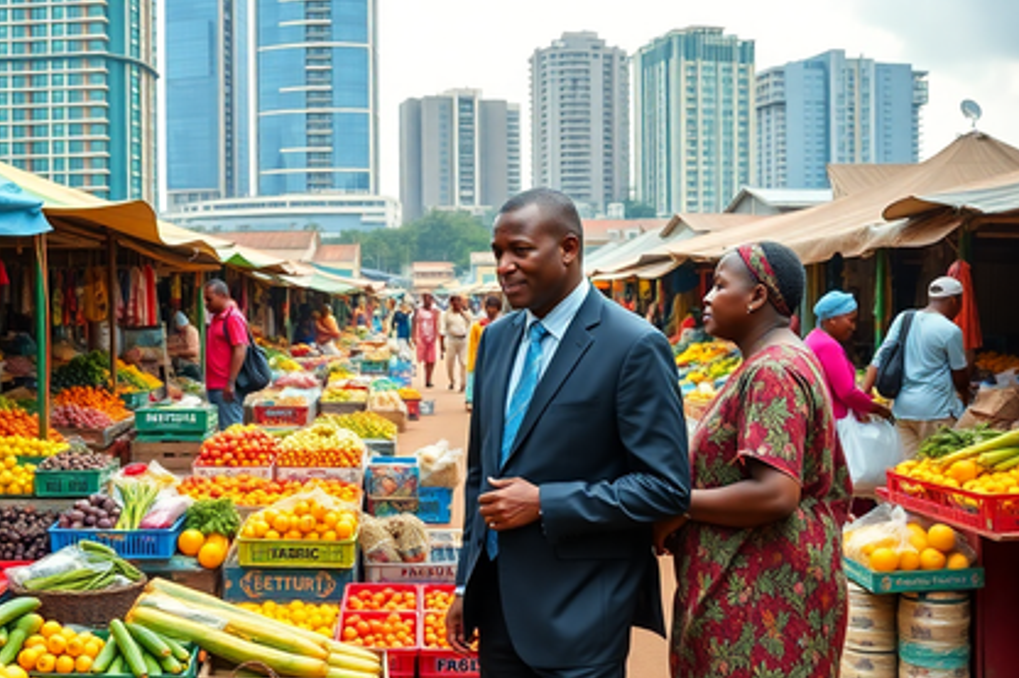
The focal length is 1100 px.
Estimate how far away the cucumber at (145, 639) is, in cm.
438.7
